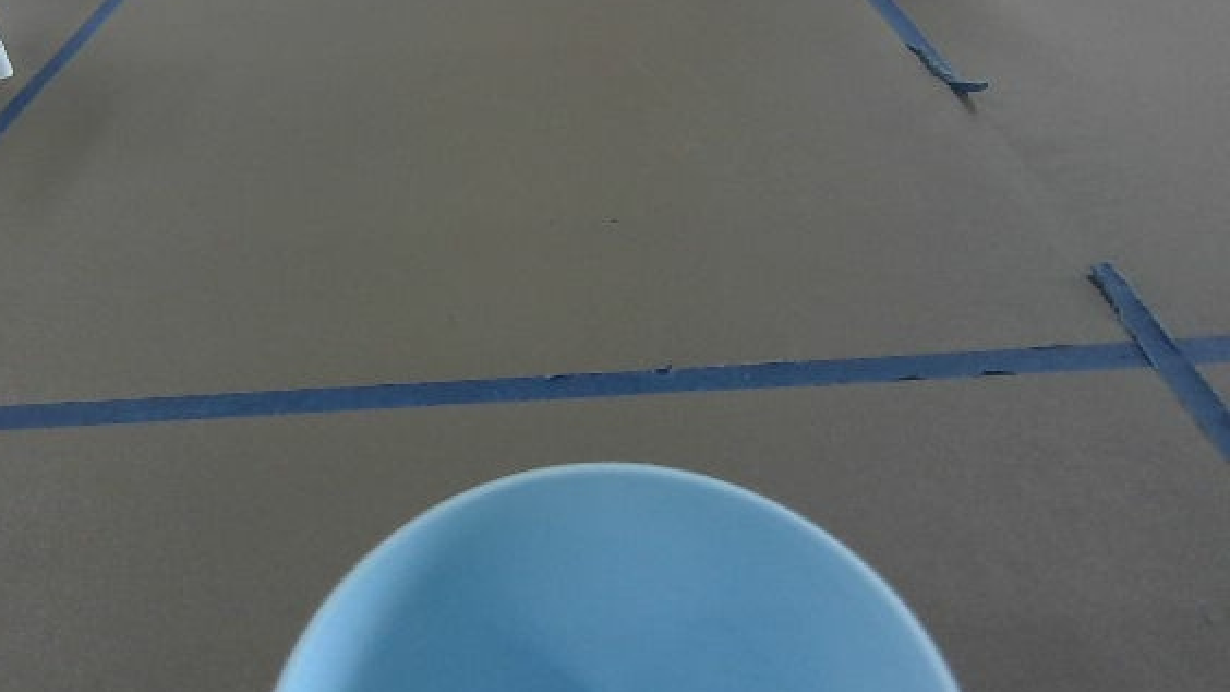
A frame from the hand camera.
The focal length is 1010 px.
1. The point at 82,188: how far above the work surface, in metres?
around 0.000m
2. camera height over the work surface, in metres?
around 0.190m
